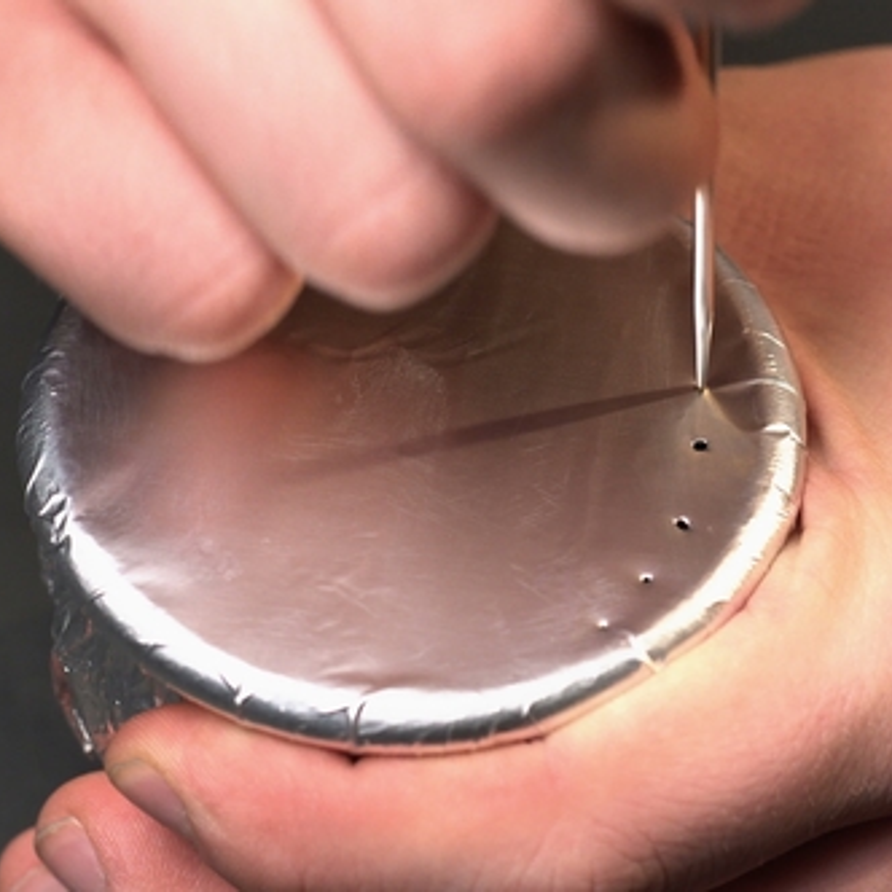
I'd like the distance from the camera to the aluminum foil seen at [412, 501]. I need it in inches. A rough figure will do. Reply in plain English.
The aluminum foil seen at [412, 501] sits 9in from the camera.
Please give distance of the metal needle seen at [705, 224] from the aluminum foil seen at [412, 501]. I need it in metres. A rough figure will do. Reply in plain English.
Measured in 3D, the distance from the metal needle seen at [705, 224] to the aluminum foil seen at [412, 501] is 0.04m.
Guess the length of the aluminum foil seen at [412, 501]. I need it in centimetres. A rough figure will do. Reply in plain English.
Along its longest axis, the aluminum foil seen at [412, 501] measures 7cm.
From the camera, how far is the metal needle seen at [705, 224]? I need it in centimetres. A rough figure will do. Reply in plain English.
In this image, the depth of the metal needle seen at [705, 224] is roughly 23cm.
